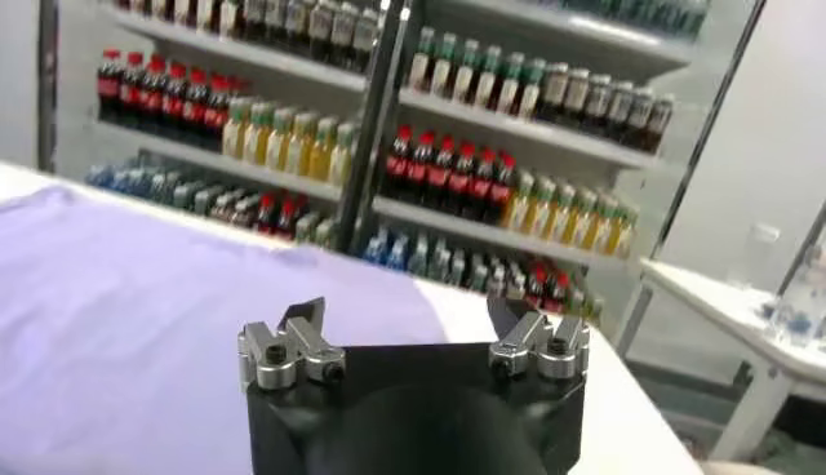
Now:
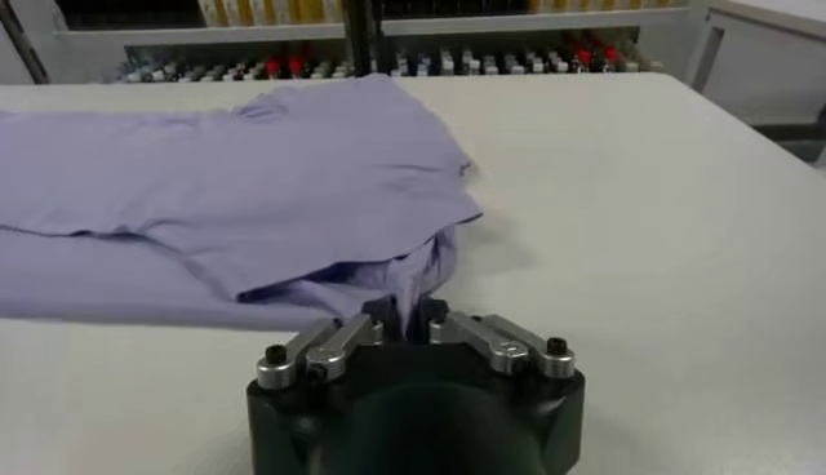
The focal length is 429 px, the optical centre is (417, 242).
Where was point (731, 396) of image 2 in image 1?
out of view
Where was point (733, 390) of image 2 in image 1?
out of view
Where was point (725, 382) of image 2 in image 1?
out of view
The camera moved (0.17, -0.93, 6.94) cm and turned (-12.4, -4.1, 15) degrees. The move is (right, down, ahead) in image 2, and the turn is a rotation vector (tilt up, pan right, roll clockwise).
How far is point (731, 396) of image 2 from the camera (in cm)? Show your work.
In image 1: out of view, so can't triangulate
Depth by eye ~ 18.9 cm
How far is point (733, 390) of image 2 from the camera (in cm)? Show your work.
In image 1: out of view, so can't triangulate
Depth by eye ~ 19.1 cm
